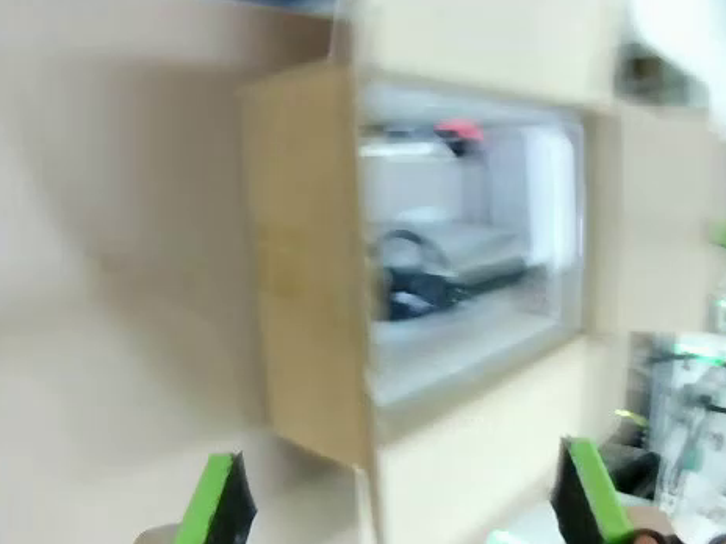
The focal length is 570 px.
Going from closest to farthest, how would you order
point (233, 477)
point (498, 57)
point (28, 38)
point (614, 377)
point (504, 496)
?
point (233, 477) → point (28, 38) → point (498, 57) → point (504, 496) → point (614, 377)

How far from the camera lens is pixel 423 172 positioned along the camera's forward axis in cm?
50.8

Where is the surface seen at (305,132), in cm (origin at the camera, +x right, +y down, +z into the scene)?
(-3.4, -8.3, 33.0)

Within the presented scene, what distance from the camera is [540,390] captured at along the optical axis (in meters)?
0.51

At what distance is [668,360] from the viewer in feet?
5.56

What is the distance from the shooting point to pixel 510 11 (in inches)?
15.43

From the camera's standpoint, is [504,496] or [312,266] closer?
[312,266]

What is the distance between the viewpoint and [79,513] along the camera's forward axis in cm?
31.3

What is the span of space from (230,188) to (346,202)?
4.16 inches

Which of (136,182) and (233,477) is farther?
(136,182)

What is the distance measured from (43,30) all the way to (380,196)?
0.29 metres

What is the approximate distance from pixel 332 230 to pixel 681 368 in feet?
5.88

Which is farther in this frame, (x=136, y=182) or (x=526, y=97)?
(x=526, y=97)

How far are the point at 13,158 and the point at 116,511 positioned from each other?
0.770ft

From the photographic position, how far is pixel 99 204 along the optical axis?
31.6 centimetres

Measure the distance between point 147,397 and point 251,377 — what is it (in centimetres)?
8.2

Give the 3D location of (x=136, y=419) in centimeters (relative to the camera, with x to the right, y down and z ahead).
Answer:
(-14.7, 9.6, 34.2)

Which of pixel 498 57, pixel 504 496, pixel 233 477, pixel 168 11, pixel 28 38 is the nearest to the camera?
pixel 233 477

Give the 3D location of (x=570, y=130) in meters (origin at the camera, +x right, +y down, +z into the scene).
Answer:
(0.232, -0.160, 0.596)

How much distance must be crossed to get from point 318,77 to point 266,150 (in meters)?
0.07

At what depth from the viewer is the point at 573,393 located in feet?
1.85

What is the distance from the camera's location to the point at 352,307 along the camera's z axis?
1.066 feet

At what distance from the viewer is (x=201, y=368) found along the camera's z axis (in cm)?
37.4
